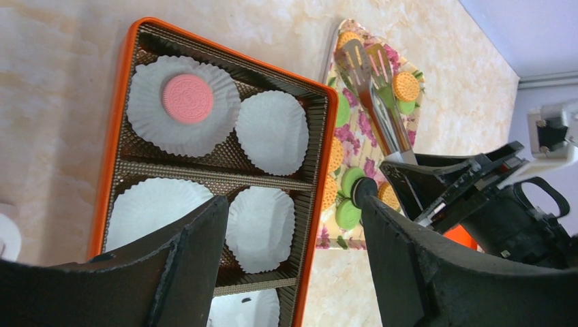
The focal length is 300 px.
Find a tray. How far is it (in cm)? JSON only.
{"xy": [135, 161], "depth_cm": 21.6}
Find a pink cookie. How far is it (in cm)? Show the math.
Position in the image: (187, 92)
Edge pixels: (163, 99), (213, 99)
Span in the image = 213 - 163 = 50 px
Real span ≈ 4.3 cm
Distance from the camera = focal length × real span / span in the image = 300 × 4.3 / 50 = 25.8 cm
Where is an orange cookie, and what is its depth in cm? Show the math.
Position in the image: (406, 84)
Edge pixels: (406, 71), (406, 101)
Span in the image = 101 - 71 = 30 px
Real span ≈ 4.8 cm
Distance from the camera = focal length × real span / span in the image = 300 × 4.8 / 30 = 48.0 cm
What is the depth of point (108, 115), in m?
0.240
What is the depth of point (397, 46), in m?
0.461
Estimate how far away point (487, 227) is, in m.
0.258
